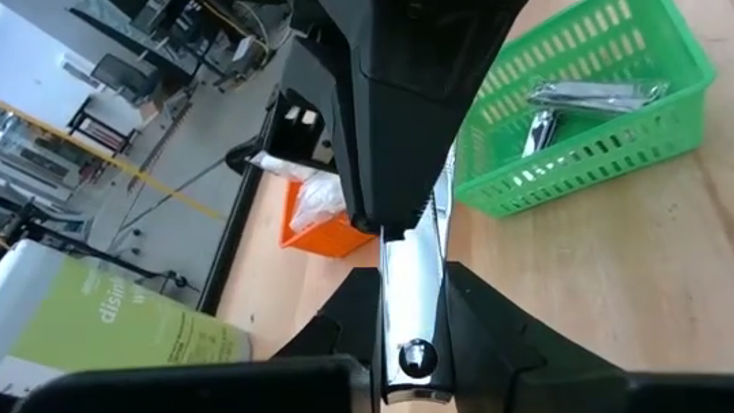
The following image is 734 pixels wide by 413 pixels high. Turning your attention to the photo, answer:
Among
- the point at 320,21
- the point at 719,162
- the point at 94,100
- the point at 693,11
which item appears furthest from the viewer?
the point at 94,100

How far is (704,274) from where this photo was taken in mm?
208

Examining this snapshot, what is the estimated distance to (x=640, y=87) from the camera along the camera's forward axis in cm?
26.8

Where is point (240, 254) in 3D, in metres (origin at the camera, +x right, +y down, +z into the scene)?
(-0.163, 0.061, 0.571)

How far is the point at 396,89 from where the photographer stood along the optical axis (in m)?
0.112

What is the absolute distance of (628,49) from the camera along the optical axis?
0.288 m

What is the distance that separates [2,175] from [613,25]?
4933 mm

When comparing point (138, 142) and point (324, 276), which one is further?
point (138, 142)

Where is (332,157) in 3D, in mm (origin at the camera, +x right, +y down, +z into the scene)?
(-16, -23, 210)

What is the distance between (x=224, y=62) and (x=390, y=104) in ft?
15.676

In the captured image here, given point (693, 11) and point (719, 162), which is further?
point (693, 11)

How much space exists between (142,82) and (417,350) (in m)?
5.142

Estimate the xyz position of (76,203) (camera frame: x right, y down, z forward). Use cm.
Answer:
(-269.4, -2.6, 409.9)

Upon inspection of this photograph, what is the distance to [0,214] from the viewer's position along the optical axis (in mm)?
2331

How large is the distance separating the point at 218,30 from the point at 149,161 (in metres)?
1.606

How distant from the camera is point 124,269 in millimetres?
3075

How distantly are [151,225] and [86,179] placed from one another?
1.186m

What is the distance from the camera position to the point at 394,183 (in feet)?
0.356

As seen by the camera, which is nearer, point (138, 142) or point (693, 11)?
point (693, 11)

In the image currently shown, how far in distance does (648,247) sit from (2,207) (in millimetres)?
2967

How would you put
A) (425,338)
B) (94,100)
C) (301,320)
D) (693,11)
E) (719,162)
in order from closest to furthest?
(425,338), (719,162), (693,11), (301,320), (94,100)

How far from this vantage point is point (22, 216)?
7.962ft

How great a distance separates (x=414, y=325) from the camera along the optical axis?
3.95 inches
